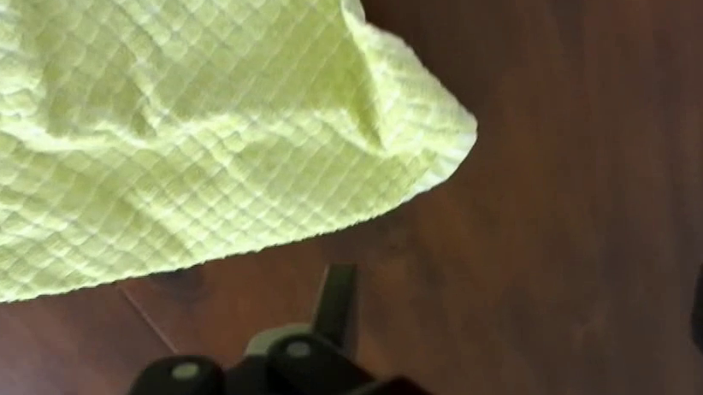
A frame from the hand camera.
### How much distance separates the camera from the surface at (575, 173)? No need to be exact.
358 mm

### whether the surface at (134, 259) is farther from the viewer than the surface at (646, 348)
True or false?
False

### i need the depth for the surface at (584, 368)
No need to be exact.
442 mm

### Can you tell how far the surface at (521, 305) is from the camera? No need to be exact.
400 mm

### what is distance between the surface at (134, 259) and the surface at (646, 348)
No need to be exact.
359 mm

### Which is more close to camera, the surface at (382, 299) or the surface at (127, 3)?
The surface at (127, 3)

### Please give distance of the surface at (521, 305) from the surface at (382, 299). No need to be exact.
96 mm

